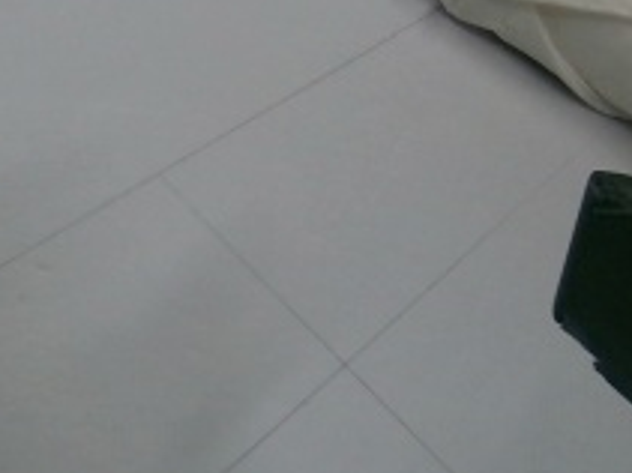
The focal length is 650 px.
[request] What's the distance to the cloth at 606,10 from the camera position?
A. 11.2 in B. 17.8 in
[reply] A.
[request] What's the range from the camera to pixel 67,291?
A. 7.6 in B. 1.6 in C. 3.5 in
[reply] A.
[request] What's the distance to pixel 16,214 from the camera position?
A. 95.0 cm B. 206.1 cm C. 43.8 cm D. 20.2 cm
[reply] D.
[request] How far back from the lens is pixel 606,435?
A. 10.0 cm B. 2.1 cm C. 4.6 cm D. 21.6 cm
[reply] D.
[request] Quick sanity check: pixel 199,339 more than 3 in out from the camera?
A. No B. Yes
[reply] B.
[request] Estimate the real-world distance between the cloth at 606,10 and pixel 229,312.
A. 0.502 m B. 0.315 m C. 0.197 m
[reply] C.
